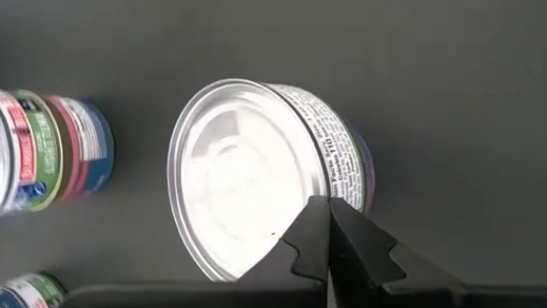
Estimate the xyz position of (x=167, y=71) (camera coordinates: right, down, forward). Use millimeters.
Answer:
(-77, -60, 254)

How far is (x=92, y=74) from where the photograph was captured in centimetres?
28.9

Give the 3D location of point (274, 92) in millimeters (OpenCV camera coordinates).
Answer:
(1, -22, 121)

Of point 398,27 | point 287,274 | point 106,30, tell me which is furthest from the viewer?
point 106,30

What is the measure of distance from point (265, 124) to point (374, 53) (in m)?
0.098

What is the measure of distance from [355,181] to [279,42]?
0.396 feet

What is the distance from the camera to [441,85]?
0.173m

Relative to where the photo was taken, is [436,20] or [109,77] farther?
[109,77]

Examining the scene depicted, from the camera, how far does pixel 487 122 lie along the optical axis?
16.4 cm

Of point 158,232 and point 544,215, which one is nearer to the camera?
point 544,215

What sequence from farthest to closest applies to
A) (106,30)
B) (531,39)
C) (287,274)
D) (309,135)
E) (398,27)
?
(106,30)
(398,27)
(531,39)
(309,135)
(287,274)

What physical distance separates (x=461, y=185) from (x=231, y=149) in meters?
0.121

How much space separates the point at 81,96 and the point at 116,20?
0.072 meters

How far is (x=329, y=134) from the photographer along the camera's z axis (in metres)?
0.122

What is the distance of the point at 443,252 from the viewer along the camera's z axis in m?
0.178

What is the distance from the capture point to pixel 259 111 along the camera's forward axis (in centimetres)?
12.4

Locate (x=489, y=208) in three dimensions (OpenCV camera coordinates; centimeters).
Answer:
(11.0, 2.8, 16.7)

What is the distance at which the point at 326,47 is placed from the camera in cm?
19.9

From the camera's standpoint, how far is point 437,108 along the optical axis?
17.4 centimetres

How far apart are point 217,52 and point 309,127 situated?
140mm

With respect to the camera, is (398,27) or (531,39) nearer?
(531,39)

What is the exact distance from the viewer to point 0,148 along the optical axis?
218 mm

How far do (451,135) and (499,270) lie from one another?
7.3 cm
